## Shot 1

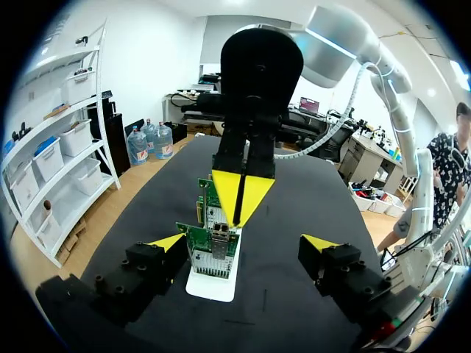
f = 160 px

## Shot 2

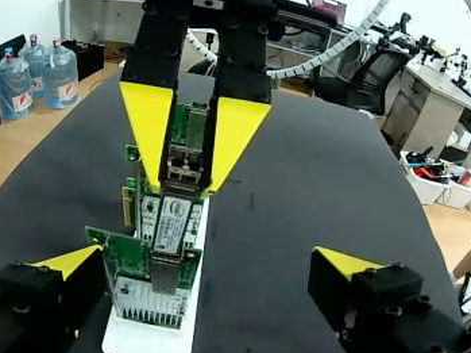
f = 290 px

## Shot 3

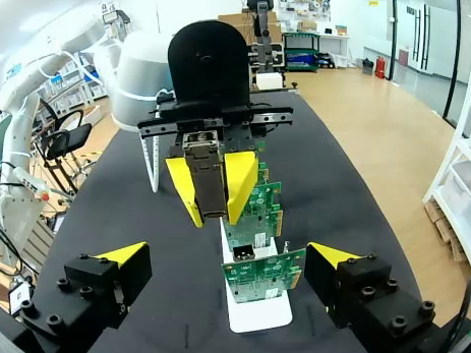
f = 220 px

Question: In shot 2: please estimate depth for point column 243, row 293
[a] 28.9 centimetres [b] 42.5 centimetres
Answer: [a]

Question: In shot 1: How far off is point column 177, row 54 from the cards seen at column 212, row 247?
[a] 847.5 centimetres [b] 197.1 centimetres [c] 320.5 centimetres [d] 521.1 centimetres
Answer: [c]

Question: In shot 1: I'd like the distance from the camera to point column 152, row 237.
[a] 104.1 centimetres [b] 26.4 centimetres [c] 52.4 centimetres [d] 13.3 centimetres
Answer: [b]

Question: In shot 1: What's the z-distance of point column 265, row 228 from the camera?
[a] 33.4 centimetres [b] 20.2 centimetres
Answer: [a]

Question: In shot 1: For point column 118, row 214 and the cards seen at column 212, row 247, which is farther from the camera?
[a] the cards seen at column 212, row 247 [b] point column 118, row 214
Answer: [b]

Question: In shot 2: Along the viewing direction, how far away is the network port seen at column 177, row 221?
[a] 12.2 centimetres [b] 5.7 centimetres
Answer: [a]

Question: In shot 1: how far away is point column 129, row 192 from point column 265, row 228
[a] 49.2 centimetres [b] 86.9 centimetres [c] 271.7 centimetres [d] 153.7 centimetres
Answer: [d]

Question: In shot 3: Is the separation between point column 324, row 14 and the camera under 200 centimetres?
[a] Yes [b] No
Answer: [b]

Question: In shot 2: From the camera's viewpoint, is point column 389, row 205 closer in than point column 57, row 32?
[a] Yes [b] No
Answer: [a]

